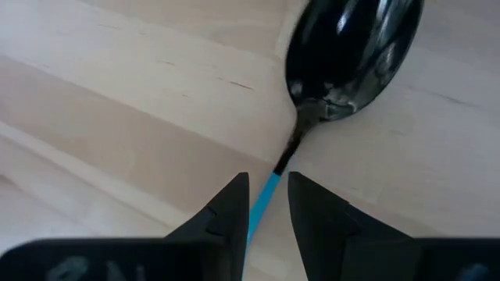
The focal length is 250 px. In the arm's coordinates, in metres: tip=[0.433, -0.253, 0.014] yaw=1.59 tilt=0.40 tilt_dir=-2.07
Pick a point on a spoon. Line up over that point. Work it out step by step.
Spoon: at (353, 35)
Going straight down, the gripper lands at: (282, 173)
Offset right in the picture ≈ 0.028 m
Offset up in the picture ≈ 0.058 m
Picture right, in the arm's axes = (cos(yaw), sin(yaw)) = (cos(1.59), sin(1.59)) = (-0.019, 1.000)
Picture up, in the arm's axes = (-sin(yaw), cos(yaw)) = (-1.000, -0.019)
Move = offset right × picture right + offset up × picture up = 0.028 × (-0.019, 1.000) + 0.058 × (-1.000, -0.019) = (-0.059, 0.027) m
New position = tip + move = (0.433, -0.253) + (-0.059, 0.027) = (0.374, -0.226) m
Distance to move = √((-0.059)² + 0.027²) = 0.065 m
Lined up before the move (within 0.02 m)? 0.065 ≥ 0.02, so no
